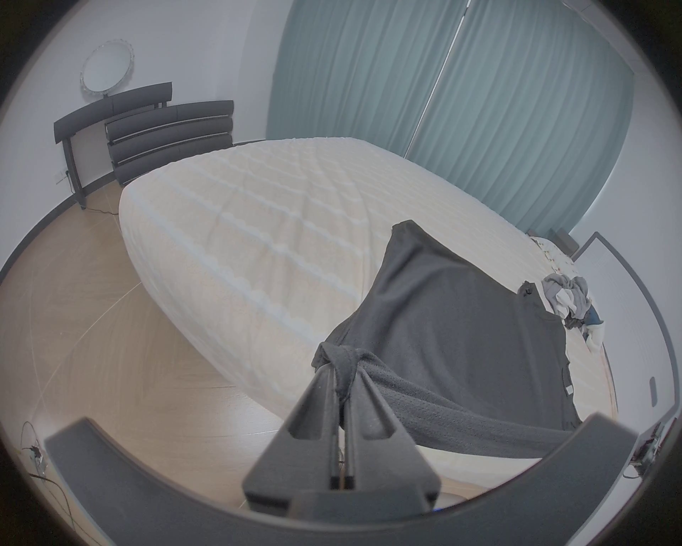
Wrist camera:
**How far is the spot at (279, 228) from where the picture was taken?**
About 26.9cm from the camera.

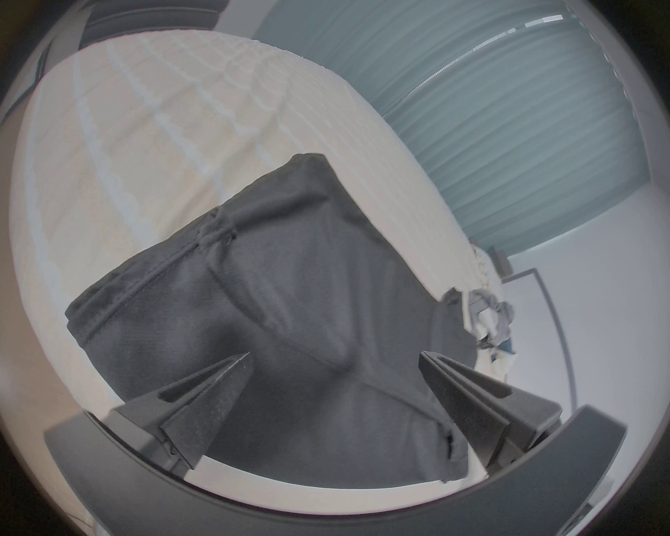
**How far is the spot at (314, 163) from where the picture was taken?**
About 18.6cm from the camera.

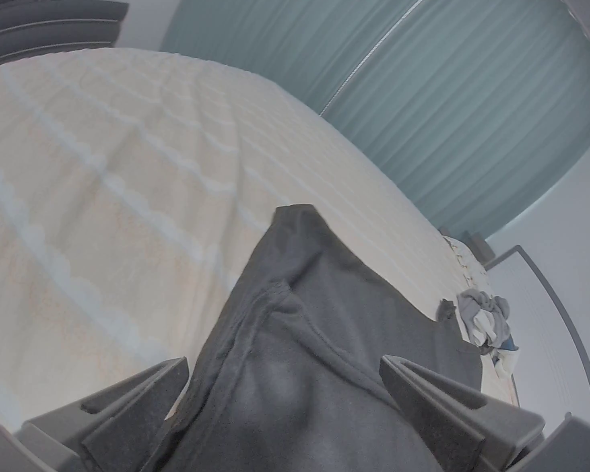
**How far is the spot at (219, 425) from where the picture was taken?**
About 7.6cm from the camera.

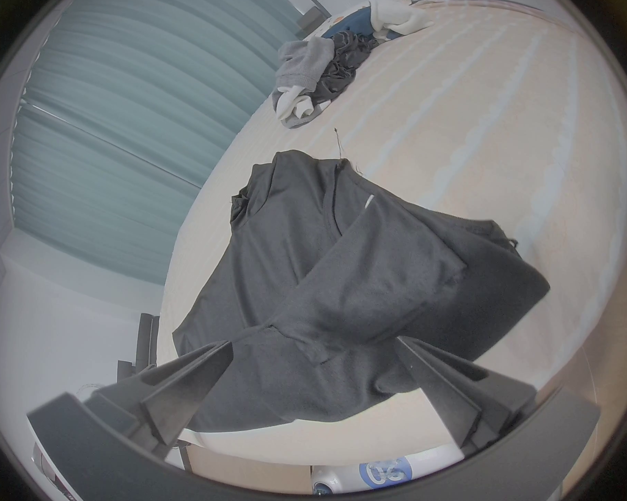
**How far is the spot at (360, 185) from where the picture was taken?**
About 17.9cm from the camera.

